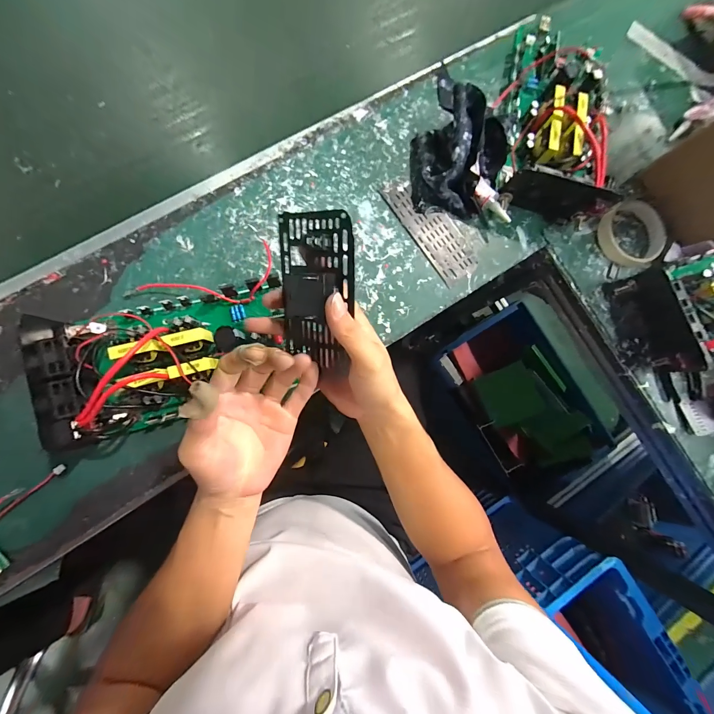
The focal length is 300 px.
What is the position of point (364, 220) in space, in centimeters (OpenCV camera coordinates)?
(1.0, -17.4, 38.6)

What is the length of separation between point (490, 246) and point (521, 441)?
0.762 metres

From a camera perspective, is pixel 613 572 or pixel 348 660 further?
pixel 613 572

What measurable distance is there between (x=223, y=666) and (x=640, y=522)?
4.575 feet

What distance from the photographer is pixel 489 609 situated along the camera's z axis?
0.253m

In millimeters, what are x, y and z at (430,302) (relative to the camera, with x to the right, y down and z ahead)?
(95, -70, 388)

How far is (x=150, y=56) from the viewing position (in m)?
0.677

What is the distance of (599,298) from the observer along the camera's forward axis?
0.408 m

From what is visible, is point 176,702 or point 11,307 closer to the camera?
point 176,702

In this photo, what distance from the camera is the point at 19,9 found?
550 mm

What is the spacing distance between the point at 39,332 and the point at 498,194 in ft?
1.742

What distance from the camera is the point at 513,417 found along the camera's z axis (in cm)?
95.2

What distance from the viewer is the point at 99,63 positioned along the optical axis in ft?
2.098

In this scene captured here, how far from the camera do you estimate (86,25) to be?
0.595m

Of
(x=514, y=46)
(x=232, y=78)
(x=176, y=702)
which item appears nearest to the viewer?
(x=176, y=702)

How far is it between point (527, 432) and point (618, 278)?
63.9 centimetres

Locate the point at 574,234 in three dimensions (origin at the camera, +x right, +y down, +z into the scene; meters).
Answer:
(0.296, -0.167, 0.411)

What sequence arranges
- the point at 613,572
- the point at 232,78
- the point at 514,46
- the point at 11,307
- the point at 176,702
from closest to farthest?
the point at 176,702, the point at 11,307, the point at 514,46, the point at 613,572, the point at 232,78

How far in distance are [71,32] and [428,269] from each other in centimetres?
85.9

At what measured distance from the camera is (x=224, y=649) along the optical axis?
23.6 centimetres

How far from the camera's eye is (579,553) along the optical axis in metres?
0.563

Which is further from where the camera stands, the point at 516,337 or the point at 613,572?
the point at 516,337

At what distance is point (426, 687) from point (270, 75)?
1.152 metres
